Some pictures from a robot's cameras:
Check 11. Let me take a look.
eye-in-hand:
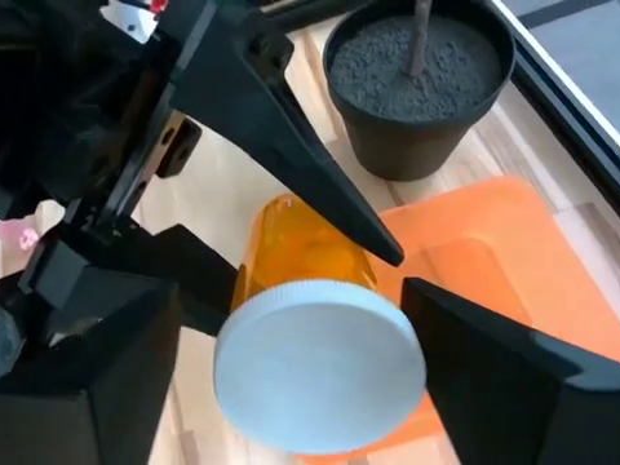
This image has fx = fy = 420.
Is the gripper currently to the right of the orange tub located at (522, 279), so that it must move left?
Nope

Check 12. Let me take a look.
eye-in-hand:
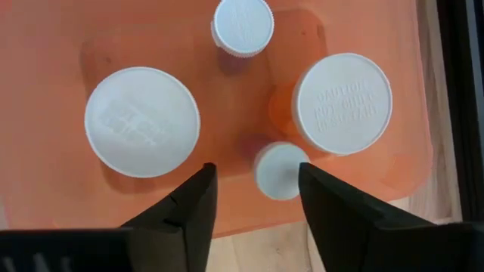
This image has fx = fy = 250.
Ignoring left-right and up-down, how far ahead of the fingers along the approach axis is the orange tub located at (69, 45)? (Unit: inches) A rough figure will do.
~3 in

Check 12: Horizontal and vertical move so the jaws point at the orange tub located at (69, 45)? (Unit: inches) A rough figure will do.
5 in to the left and 2 in up

